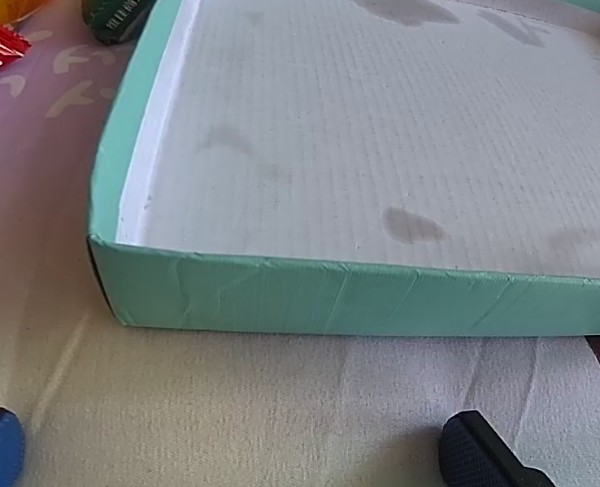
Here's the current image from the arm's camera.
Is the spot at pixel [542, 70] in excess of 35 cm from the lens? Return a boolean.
False

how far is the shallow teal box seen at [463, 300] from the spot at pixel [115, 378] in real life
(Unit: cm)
8.0 cm

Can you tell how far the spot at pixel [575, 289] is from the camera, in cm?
10.2 cm

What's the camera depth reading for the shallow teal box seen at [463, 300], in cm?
10.5 cm

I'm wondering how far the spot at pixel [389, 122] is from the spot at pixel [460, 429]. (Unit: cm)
11.2 cm

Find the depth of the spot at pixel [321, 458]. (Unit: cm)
10.0 cm

